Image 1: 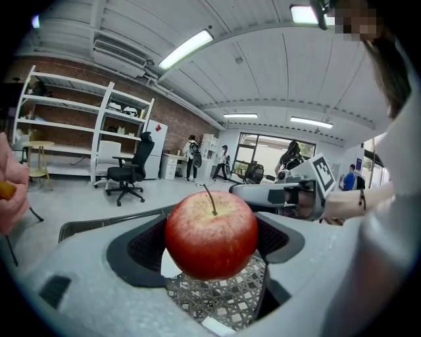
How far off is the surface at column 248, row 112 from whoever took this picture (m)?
~3.38 m
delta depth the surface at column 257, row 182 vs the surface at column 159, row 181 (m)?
~1.36 m
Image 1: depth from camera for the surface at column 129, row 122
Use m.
~2.04 m
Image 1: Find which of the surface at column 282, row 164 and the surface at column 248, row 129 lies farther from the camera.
The surface at column 248, row 129
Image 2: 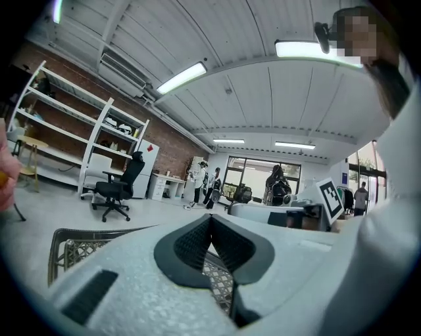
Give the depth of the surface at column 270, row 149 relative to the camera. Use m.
~4.10 m
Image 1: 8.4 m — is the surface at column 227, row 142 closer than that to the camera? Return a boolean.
True
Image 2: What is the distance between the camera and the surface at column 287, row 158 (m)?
~3.99 m
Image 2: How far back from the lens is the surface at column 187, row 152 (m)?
~4.35 m
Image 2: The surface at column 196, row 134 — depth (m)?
~4.03 m
